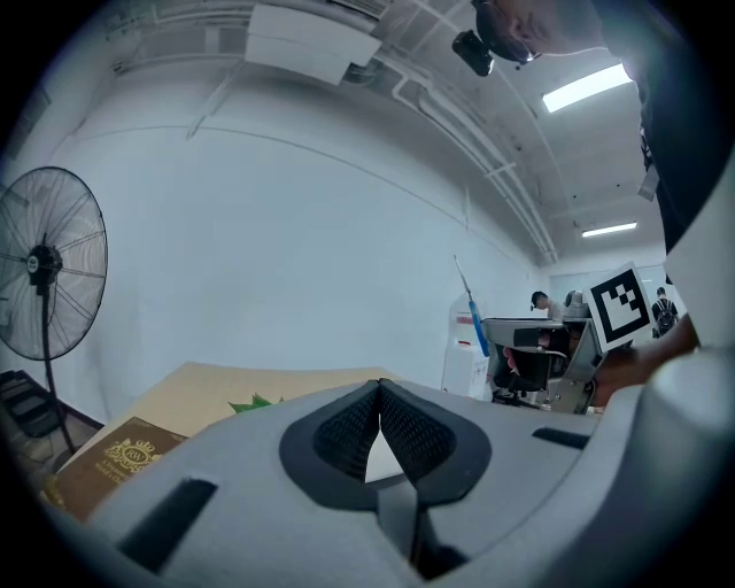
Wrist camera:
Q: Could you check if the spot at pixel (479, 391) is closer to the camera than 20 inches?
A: no
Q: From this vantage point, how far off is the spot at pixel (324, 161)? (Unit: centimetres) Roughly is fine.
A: 104 centimetres
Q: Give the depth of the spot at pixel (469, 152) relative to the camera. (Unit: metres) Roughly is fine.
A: 1.39 metres
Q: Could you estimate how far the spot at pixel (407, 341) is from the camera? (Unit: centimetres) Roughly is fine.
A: 128 centimetres
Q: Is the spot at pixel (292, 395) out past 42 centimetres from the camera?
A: yes
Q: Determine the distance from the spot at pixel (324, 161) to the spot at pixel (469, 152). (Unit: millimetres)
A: 1509 millimetres
